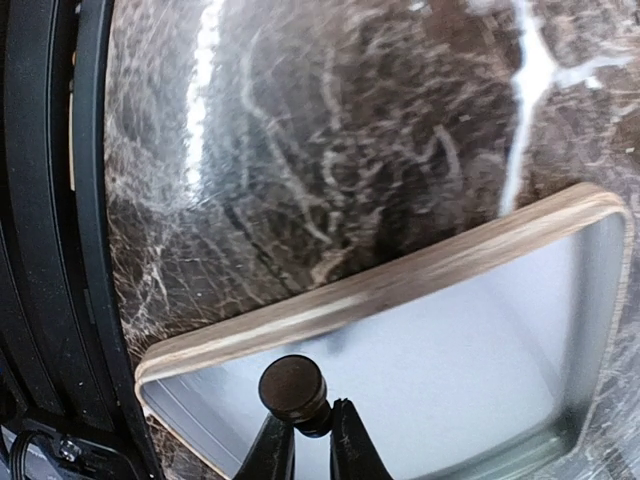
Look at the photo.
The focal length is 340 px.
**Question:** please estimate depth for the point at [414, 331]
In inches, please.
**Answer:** 4.1 in

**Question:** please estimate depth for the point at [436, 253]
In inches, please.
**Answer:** 3.5 in

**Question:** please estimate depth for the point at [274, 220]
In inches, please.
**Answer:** 3.5 in

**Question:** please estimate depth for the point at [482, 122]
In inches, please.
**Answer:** 3.1 in

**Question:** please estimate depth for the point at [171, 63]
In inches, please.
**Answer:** 2.8 in

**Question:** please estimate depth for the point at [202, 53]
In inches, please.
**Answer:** 2.8 in

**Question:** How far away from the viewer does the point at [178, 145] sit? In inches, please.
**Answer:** 3.1 in

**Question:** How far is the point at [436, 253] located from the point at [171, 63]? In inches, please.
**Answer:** 3.3 in

